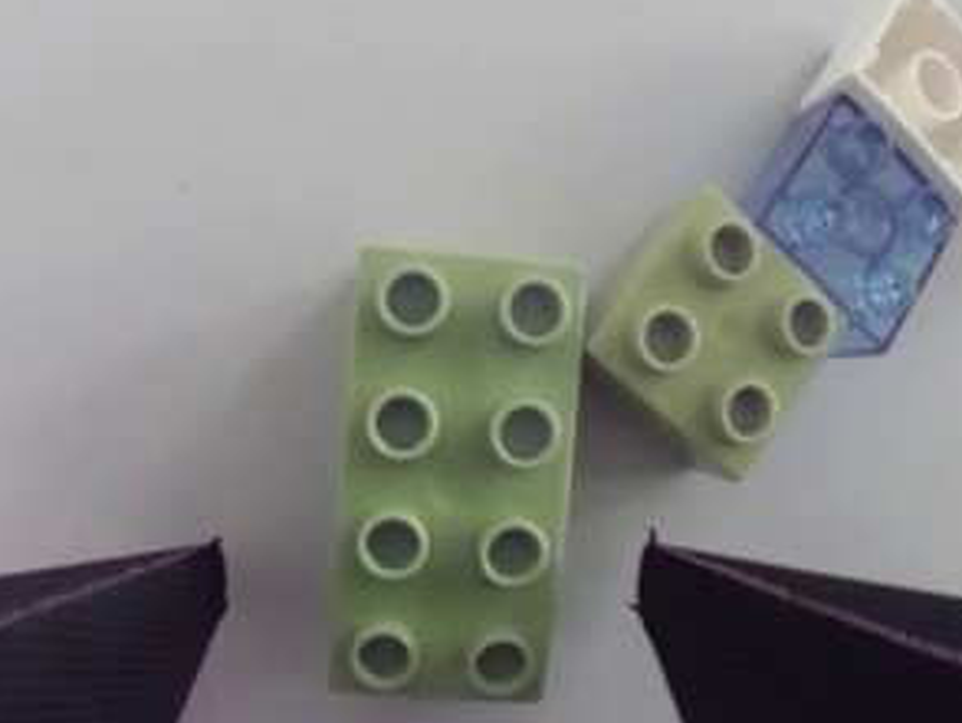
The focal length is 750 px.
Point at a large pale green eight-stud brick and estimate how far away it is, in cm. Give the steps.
Pixel: (458, 474)
Edge pixels: (438, 698), (473, 253)
Apparent size = √((473 - 438)² + (698 - 253)²) = 446 px
Actual size ≈ 6.1 cm
Depth = focal length · actual size / apparent size = 750 · 6.1 / 446 = 10.3 cm
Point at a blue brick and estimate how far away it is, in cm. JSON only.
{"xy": [852, 221], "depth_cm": 10.1}
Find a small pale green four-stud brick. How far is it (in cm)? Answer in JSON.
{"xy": [714, 330], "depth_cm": 9.9}
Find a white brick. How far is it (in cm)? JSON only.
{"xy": [927, 77], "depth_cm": 10.2}
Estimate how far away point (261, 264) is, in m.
0.118
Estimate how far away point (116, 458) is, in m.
0.116
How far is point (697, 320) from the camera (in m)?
0.099
